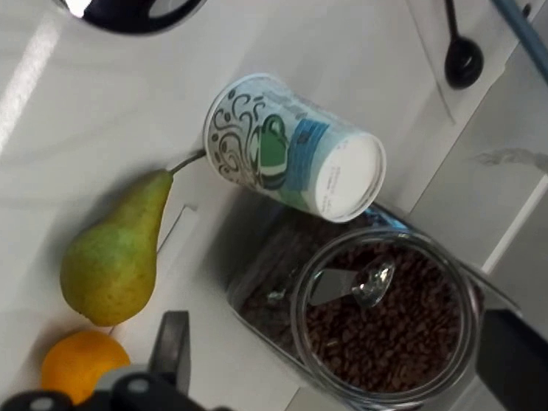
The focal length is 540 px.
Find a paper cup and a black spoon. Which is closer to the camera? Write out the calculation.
Paper cup: at (286, 150), depth ~ 34.1 cm
Black spoon: at (463, 55), depth ~ 49.5 cm
Comparison: 34.1 < 49.5
Closer: paper cup
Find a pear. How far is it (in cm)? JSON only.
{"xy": [109, 260], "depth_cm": 34.5}
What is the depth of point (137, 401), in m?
0.109
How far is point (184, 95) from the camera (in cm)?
37.8
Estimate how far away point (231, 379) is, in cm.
54.7
